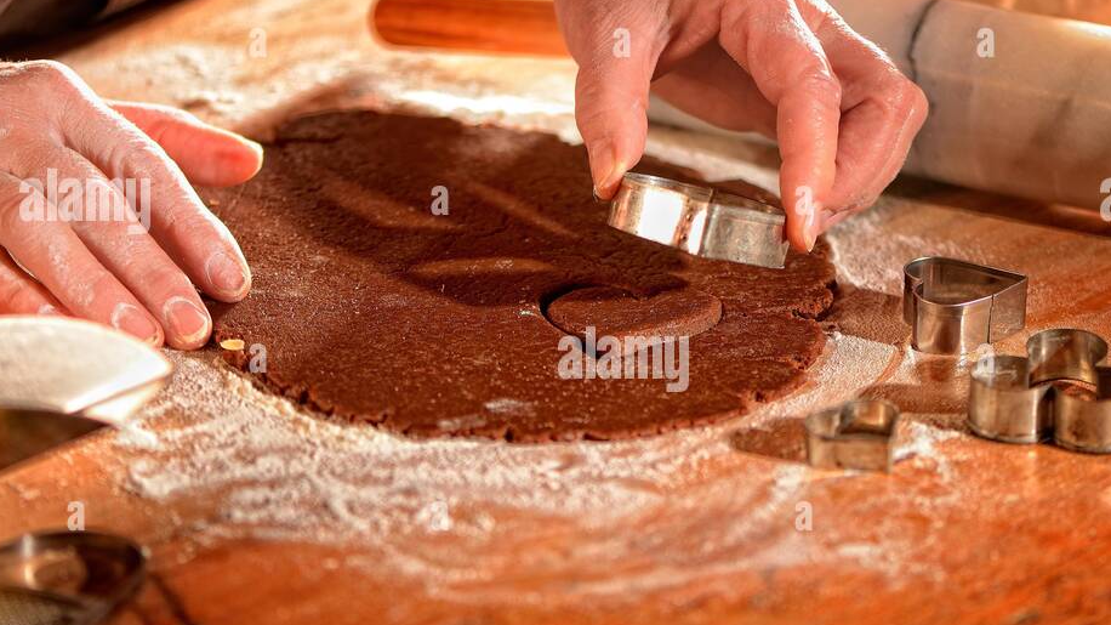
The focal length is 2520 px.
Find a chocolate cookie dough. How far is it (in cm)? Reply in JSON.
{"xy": [490, 287], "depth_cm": 91.5}
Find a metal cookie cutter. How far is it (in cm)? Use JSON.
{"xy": [700, 221], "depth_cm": 90.6}
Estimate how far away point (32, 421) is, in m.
0.799
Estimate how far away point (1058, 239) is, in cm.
97.0
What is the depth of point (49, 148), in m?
0.884
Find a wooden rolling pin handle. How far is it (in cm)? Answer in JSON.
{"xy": [467, 22], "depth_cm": 110.7}
